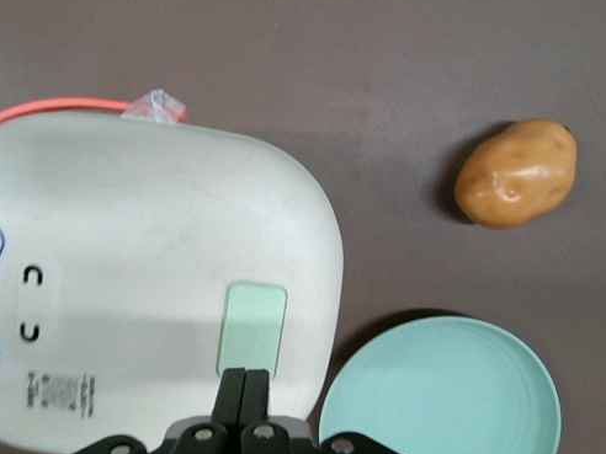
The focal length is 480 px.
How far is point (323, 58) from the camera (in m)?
0.367
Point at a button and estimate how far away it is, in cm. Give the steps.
Position in the image: (254, 329)
Edge pixels: (220, 327), (281, 335)
Size in pixels = sqrt((281 - 220)^2 + (335 - 327)^2) = 62 px
True size: about 2.6 cm
Distance from the camera = focal length * true size / size in pixels = 480 * 2.6 / 62 = 20.1 cm
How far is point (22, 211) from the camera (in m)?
0.193
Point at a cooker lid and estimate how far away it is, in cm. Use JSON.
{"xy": [128, 257], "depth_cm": 19.6}
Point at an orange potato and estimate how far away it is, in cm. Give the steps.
Position in the image: (515, 175)
Edge pixels: (461, 209), (574, 142)
Size in pixels = sqrt((574 - 461)^2 + (209 - 142)^2) = 131 px
True size: about 8.8 cm
Distance from the camera = focal length * true size / size in pixels = 480 * 8.8 / 131 = 32.2 cm
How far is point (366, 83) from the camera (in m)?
0.369
